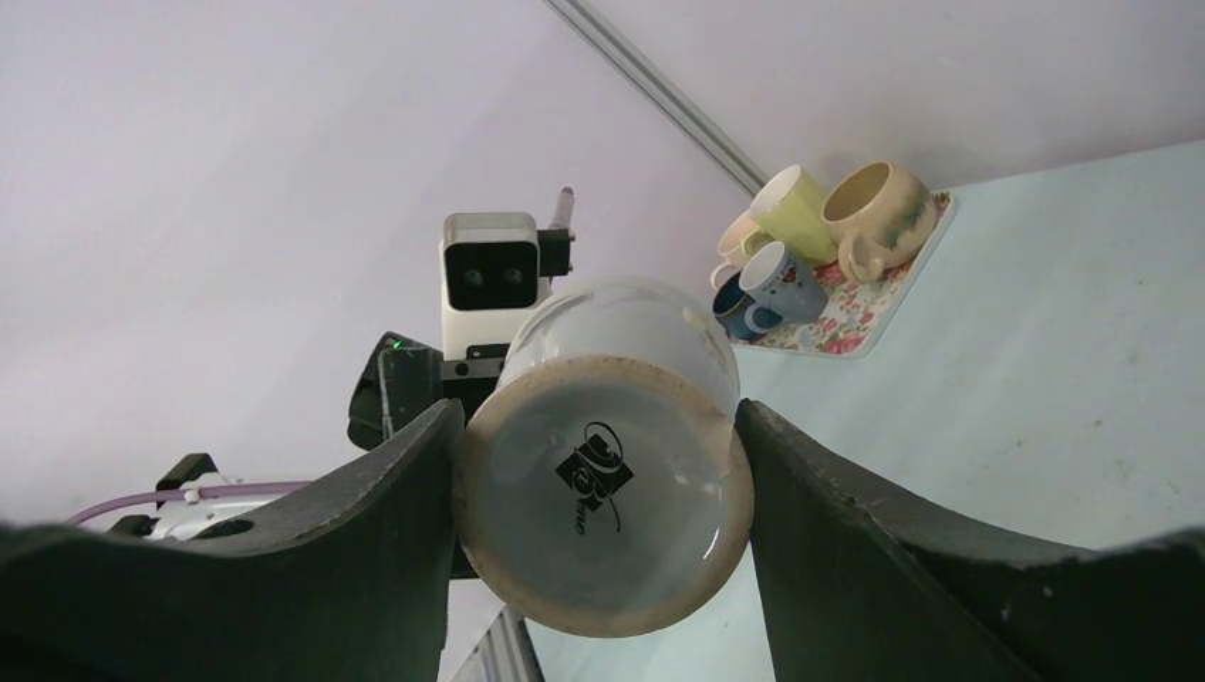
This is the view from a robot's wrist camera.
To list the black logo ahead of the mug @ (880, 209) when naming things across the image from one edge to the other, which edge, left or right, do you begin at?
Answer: Left
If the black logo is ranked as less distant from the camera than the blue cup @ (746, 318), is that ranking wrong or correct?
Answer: Correct
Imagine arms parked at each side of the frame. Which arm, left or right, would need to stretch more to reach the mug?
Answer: Left
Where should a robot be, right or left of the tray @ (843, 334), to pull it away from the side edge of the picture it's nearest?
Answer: Left
